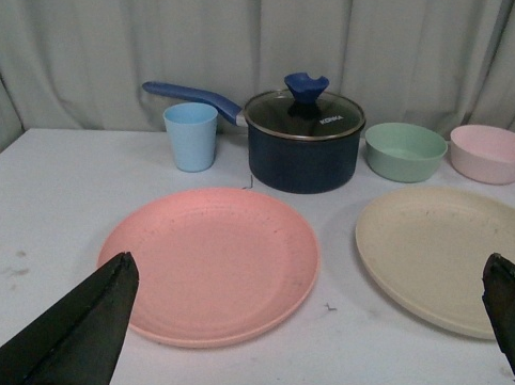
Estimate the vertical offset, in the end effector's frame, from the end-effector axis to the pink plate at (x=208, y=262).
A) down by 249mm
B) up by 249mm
A) down by 249mm
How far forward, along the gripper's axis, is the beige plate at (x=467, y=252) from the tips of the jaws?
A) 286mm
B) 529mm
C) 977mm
A) 286mm
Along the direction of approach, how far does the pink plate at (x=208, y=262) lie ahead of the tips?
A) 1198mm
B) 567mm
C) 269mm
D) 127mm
C) 269mm
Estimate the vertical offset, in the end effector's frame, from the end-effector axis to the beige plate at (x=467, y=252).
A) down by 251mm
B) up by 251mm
A) down by 251mm
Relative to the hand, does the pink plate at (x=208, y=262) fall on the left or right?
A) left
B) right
A) left
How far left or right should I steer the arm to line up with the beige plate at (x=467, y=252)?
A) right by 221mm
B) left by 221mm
A) right by 221mm
